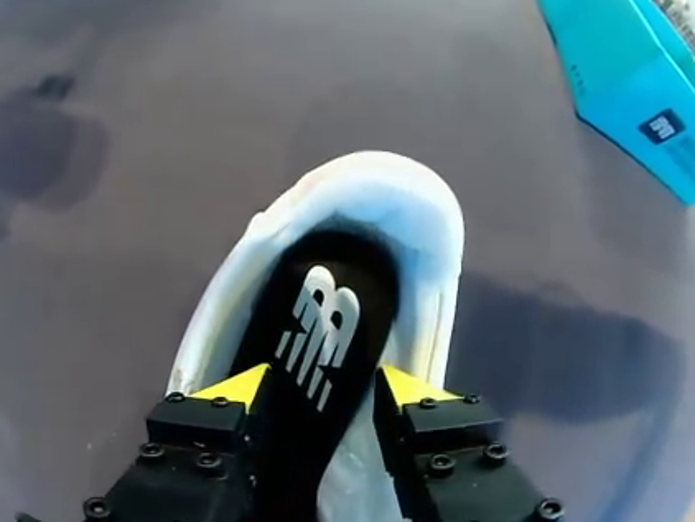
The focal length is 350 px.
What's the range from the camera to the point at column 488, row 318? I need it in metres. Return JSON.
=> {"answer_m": 0.221}
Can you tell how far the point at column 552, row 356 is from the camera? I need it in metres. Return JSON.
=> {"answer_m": 0.232}
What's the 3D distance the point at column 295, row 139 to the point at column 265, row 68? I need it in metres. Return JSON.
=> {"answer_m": 0.063}
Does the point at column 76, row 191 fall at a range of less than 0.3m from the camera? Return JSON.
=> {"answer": true}
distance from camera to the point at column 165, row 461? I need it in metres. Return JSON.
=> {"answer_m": 0.061}
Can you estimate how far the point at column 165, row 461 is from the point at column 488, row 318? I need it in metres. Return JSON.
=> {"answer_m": 0.210}
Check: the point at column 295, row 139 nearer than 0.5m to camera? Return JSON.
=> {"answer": true}
